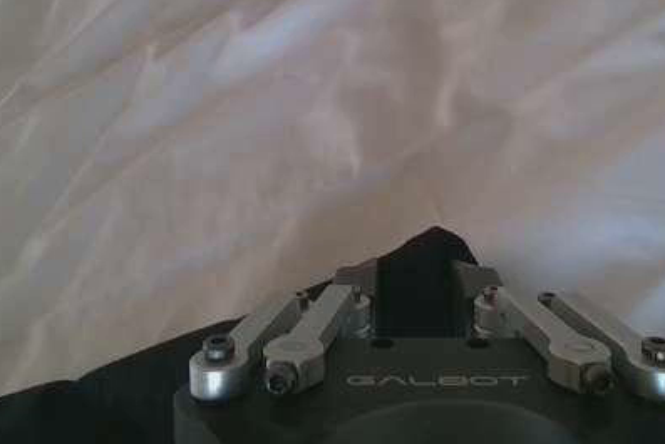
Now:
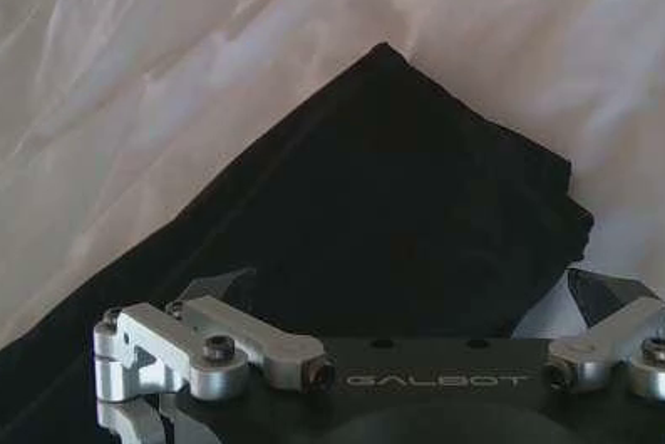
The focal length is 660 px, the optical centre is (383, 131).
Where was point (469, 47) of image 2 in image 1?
[519, 125]
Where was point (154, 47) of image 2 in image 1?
[170, 8]
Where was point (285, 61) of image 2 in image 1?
[300, 72]
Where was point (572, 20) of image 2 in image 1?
[662, 129]
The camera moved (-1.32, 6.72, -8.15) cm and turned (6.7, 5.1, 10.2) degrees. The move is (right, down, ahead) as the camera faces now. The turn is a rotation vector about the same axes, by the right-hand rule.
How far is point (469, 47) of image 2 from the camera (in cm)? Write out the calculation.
In image 1: (519, 125)
Lens distortion: small
Without the rotation = (519, 125) rotated by (-6.7, -5.1, -10.2) degrees = (463, 183)
Parallax in y = 183 − 47 = 136 px
Pixels from centre = 183 − 131 = 52 px
Depth = (focal length × move down − pixels from centre × move ahead) ÷ parallax = (660 × 6.72 − 52 × (-8.15)) ÷ 136 = (4435.2 − (-423.8)) ÷ 136 = 4859 ÷ 136 = 35.7 cm
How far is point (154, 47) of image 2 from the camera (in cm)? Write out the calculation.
In image 1: (170, 8)
Lens distortion: small
Without the rotation = (170, 8) rotated by (-6.7, -5.1, -10.2) degrees = (94, 129)
Parallax in y = 129 − 47 = 82 px
Pixels from centre = 129 − 131 = -2 px
Depth = (focal length × move down − pixels from centre × move ahead) ÷ parallax = (660 × 6.72 − (-2) × (-8.15)) ÷ 82 = (4435.2 − 16.3) ÷ 82 = 4418.9 ÷ 82 = 53.9 cm
